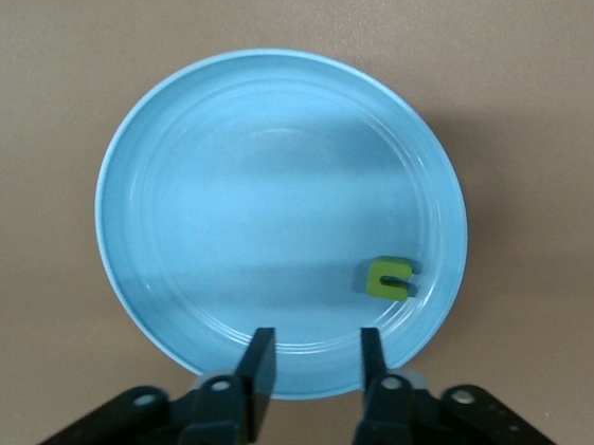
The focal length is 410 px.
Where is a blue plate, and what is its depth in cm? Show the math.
Position in the image: (269, 170)
Edge pixels: (101, 167), (461, 275)
Span in the image = sqrt((461 - 101)^2 + (275 - 167)^2) = 376 px
Physical span ≈ 19.5 cm
Distance from the camera = focal length * physical span / span in the image = 410 * 19.5 / 376 = 21.3 cm
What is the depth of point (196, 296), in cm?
24.7
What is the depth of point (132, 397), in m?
0.108
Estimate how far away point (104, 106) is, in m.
0.227
